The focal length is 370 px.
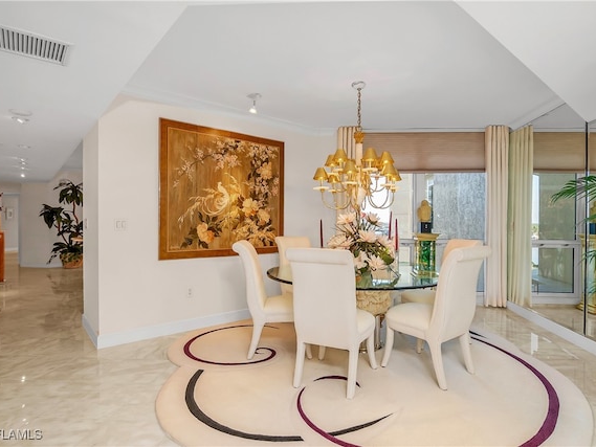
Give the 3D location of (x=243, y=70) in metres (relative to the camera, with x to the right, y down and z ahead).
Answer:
(-0.48, -1.35, 3.25)

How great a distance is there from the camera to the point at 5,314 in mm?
4744

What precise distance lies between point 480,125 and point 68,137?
5134 millimetres

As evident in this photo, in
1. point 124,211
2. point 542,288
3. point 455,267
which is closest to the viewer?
point 455,267

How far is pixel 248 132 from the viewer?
4.57m

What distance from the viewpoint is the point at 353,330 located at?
2.42 metres

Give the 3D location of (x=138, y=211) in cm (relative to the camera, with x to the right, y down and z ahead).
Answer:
(-161, -12, 375)

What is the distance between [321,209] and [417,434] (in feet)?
11.6

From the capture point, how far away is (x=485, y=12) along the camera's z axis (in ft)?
5.96

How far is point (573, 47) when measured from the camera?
2102 millimetres

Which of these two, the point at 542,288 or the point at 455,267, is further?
the point at 542,288

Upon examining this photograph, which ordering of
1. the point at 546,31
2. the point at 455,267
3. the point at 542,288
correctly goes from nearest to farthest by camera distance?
1. the point at 546,31
2. the point at 455,267
3. the point at 542,288

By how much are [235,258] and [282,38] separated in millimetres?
2611

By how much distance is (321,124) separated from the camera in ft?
16.4

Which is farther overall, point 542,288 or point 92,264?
point 542,288

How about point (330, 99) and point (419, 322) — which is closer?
point (419, 322)

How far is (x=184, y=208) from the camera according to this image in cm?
405

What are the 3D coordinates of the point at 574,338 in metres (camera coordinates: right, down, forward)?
(2.74, 1.14, 3.58)

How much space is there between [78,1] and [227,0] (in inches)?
25.5

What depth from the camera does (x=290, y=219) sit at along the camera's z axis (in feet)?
16.4

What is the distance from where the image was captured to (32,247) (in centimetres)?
944

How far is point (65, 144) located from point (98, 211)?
1.59 metres

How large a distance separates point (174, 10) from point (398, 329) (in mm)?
2506
